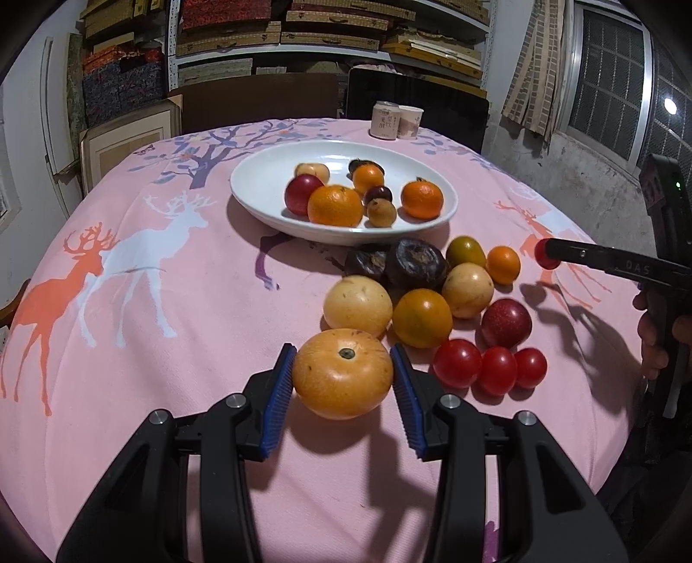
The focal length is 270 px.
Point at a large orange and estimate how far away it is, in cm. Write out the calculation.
Location: (337, 206)
Edge pixels: (308, 202), (362, 208)
Size in the image = sqrt((362 - 308)^2 + (208 - 202)^2) = 54 px
Real size: about 4.5 cm
Distance = focal length * real size / size in the image = 270 * 4.5 / 54 = 22.5 cm
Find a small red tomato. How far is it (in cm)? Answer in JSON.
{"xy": [457, 362], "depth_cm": 13.4}
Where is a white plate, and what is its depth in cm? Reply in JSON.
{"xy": [260, 179], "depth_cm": 29.5}
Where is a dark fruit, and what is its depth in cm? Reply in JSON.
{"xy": [416, 264], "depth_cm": 17.1}
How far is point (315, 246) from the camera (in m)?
0.234
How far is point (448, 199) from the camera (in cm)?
27.2
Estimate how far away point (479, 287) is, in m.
0.168
